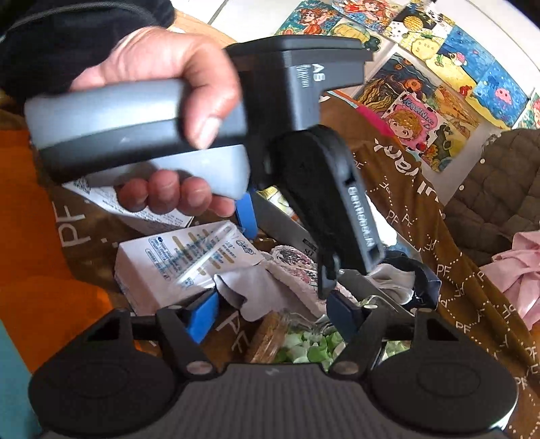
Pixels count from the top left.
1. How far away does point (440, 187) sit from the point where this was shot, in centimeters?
Approximately 95.4 centimeters
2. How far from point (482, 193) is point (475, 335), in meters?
Approximately 0.578 meters
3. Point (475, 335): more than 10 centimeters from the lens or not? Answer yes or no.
Yes
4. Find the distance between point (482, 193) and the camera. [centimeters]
Approximately 60.3 centimeters
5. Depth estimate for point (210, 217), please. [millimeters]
Approximately 247 millimeters
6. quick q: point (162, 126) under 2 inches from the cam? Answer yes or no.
No
